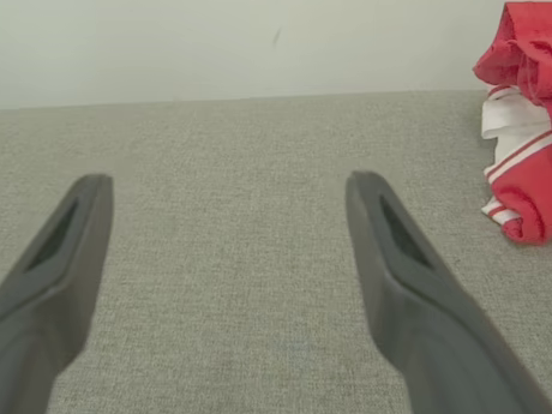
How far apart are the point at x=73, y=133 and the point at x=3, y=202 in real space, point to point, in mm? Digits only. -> 75
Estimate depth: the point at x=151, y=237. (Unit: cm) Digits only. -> 28
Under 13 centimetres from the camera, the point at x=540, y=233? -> no
